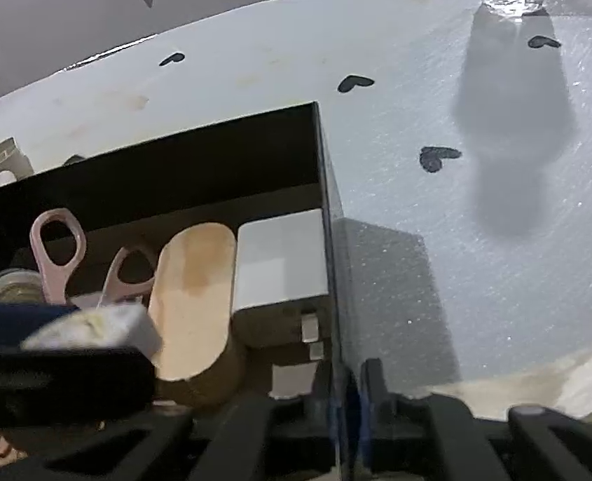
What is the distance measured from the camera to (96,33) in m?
1.092

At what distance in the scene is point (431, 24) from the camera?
1.388ft

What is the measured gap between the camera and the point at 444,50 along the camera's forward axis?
0.381 m

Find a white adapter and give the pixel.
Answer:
[283, 270]

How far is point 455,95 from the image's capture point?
0.331 meters

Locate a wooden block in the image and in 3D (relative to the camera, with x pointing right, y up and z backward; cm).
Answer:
[195,291], at (-4.3, -2.1, -21.9)

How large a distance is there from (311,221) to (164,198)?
0.269 ft

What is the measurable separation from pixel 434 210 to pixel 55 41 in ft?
3.769

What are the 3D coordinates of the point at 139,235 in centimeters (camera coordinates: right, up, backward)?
(-8.4, 0.3, -27.0)

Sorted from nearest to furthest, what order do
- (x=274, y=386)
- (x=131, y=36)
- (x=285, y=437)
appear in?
(x=285, y=437) < (x=274, y=386) < (x=131, y=36)

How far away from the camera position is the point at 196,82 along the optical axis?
444mm

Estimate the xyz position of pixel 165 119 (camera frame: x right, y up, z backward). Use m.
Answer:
(-0.106, 0.097, -0.405)

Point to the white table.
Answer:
(553, 151)

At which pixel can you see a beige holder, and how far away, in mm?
(3, 168), 386 mm

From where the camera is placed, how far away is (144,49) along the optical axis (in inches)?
21.78

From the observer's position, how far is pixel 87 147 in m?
0.411

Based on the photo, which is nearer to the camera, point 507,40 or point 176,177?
point 176,177

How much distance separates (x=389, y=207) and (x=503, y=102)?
0.402 feet

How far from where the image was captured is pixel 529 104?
305mm

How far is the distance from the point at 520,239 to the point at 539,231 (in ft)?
0.036
